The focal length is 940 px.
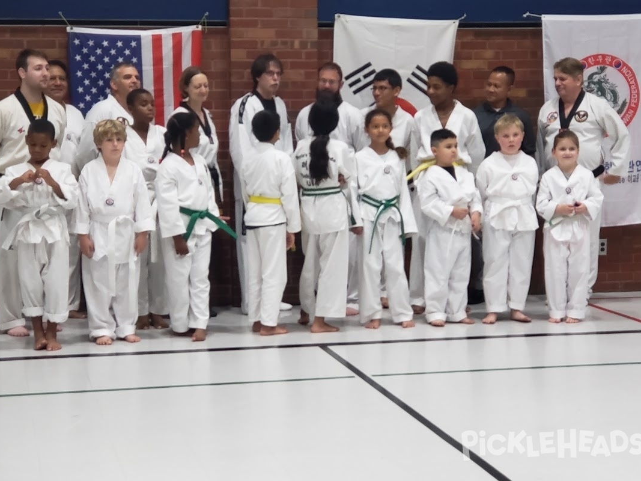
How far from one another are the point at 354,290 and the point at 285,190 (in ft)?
3.99

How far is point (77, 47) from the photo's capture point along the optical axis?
21.5ft

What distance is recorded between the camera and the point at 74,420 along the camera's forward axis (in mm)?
3868

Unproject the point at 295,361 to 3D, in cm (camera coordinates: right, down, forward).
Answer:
(-13, 64, 499)

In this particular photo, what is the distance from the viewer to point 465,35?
7189mm

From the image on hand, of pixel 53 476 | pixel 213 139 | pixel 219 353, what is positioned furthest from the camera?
pixel 213 139

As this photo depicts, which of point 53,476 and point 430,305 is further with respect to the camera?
point 430,305

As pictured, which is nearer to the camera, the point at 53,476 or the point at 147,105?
the point at 53,476

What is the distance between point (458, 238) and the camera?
6032 millimetres

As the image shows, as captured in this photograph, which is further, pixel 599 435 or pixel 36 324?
pixel 36 324

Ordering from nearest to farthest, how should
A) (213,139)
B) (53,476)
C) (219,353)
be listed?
(53,476) → (219,353) → (213,139)

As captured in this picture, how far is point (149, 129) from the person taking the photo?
238 inches

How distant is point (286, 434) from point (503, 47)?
450 cm

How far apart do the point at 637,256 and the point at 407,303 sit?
8.41ft

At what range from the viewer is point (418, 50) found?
698 centimetres

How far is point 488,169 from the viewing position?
20.0ft

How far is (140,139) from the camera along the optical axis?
594 centimetres

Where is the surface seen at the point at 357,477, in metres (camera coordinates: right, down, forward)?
(0.12, 0.79, 3.15)

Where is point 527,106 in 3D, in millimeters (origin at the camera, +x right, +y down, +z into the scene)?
(1601, -1040, 7277)

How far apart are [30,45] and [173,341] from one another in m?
2.49

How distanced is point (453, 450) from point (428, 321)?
107 inches

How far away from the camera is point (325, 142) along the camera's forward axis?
5653 mm

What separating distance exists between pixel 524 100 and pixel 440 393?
367 cm
